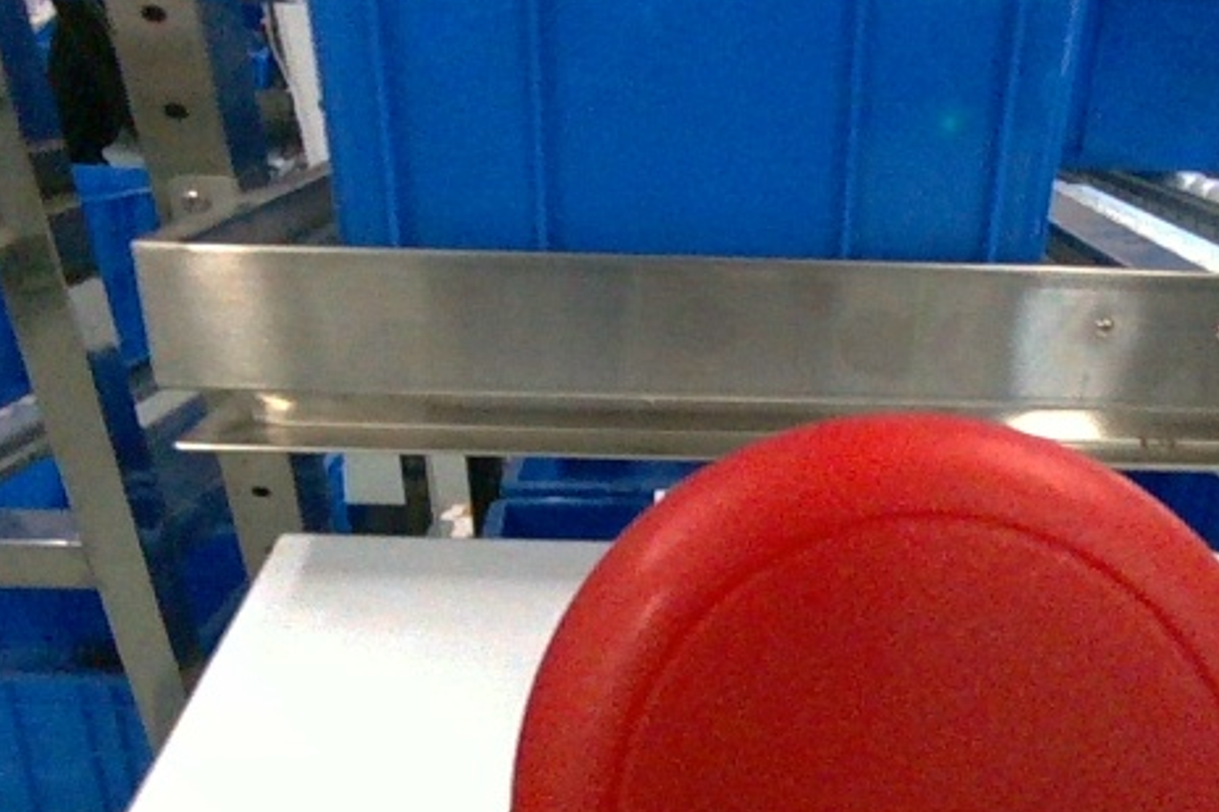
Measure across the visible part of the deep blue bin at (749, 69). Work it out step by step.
Physical span ≈ 32.0 cm
Endpoints: (320, 60), (1071, 77)
Span in the image = √((1071 − 320)² + (77 − 60)²) = 751 px
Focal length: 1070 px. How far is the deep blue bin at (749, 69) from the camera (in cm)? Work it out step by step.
Depth = focal length × physical span ÷ span in the image = 1070 × 32.0 ÷ 751 = 45.6 cm
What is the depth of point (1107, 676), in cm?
6.7
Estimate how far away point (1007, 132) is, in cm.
45.1
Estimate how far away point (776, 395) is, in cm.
48.9
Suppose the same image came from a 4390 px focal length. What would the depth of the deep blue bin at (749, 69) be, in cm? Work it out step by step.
Depth = focal length × physical span ÷ span in the image = 4390 × 32.0 ÷ 751 = 187.1 cm
